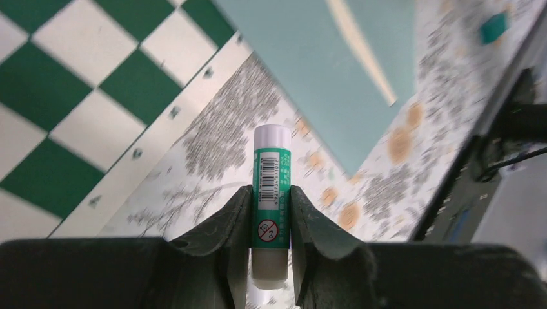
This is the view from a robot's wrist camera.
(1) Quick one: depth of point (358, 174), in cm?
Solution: Approximately 29.3cm.
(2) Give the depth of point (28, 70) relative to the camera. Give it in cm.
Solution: Approximately 14.8cm.
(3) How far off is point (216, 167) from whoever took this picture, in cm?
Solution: Approximately 21.2cm.
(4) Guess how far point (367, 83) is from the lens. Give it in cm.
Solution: Approximately 28.1cm.
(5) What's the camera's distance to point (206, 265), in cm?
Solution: Approximately 5.1cm.
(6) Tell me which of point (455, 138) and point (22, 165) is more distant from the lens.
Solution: Point (455, 138).
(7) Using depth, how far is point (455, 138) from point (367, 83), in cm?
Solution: Approximately 19.7cm.
